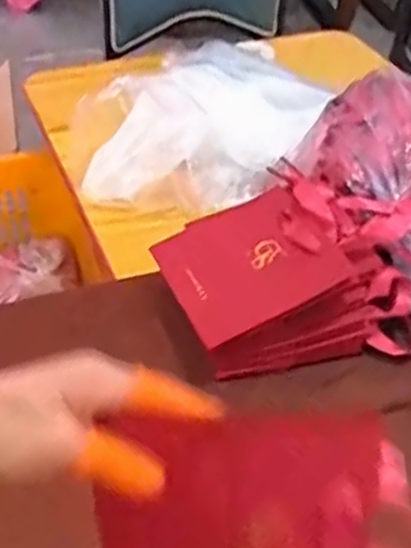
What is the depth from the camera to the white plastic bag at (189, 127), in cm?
84.6
